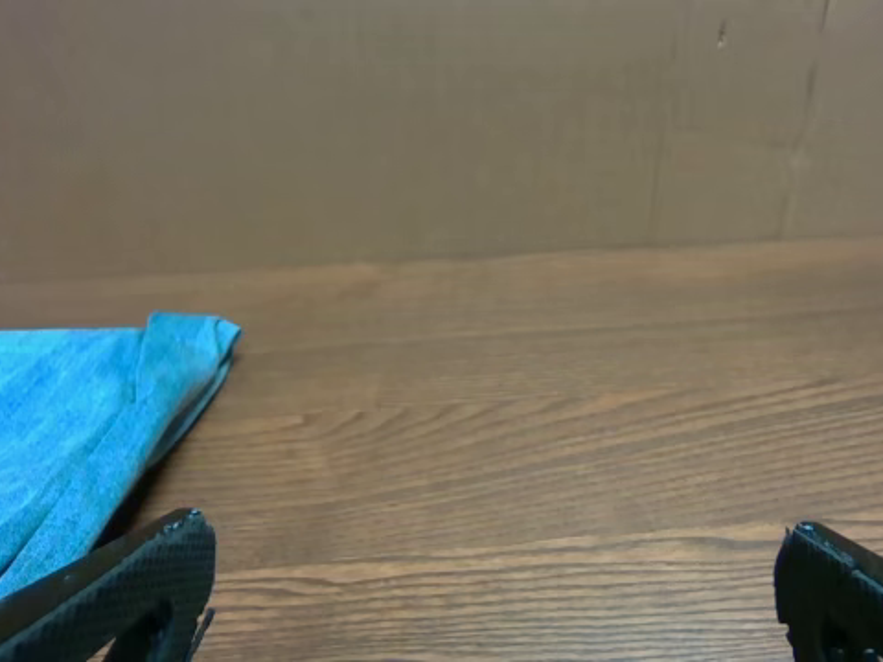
In this image, how far are the gripper's fingertips from the blue cloth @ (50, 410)?
Options: 0.379 m | 0.190 m
Answer: 0.379 m
